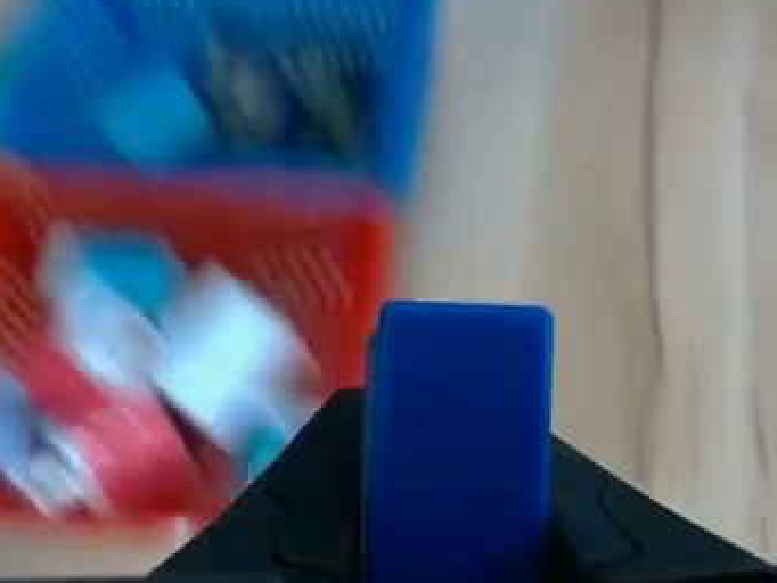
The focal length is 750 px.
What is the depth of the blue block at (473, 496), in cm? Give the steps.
Physical span: about 1.7 cm
Opposite edges: (365, 494), (548, 499)
Span in the image = sqrt((548 - 365)^2 + (499 - 494)^2) = 183 px
Depth = focal length * physical span / span in the image = 750 * 1.7 / 183 = 7.0 cm
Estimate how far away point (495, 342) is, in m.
0.070
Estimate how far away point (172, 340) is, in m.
0.250
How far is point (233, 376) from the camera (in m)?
0.248
